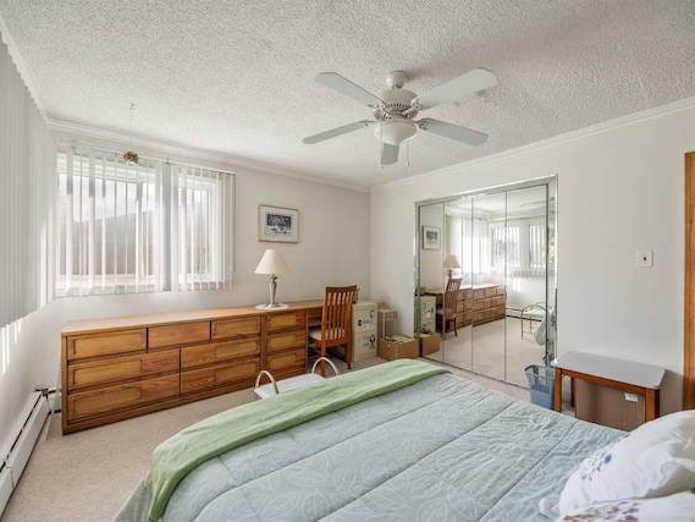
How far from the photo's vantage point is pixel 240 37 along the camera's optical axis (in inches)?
63.5

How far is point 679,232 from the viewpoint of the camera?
7.20ft

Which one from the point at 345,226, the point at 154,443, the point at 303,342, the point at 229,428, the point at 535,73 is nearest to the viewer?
the point at 229,428

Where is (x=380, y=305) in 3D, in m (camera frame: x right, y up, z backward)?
(0.51, -0.67, -4.75)

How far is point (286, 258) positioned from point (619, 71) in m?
3.51

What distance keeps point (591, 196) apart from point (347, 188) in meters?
3.00

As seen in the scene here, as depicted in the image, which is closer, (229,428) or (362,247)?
(229,428)

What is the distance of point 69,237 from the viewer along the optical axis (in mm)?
2648

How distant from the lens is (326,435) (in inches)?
51.4

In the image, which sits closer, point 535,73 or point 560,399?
point 535,73

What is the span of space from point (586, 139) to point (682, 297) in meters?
1.44

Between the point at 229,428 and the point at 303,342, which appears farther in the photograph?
the point at 303,342

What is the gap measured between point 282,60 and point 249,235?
230cm

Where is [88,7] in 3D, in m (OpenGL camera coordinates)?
(-1.18, 1.16, -1.45)

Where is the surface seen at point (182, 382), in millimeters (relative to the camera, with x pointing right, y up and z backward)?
(-1471, -1081, -2811)

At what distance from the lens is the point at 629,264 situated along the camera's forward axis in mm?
2433

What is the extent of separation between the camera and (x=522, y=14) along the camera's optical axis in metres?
1.42

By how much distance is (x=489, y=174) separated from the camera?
341cm

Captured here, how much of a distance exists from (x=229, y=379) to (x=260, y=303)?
1012mm

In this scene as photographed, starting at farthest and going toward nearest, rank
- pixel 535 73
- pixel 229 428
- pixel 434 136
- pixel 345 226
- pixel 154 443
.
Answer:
pixel 345 226
pixel 434 136
pixel 154 443
pixel 535 73
pixel 229 428

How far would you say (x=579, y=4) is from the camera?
136 cm

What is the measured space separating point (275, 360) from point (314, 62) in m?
2.75

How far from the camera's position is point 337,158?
347 cm
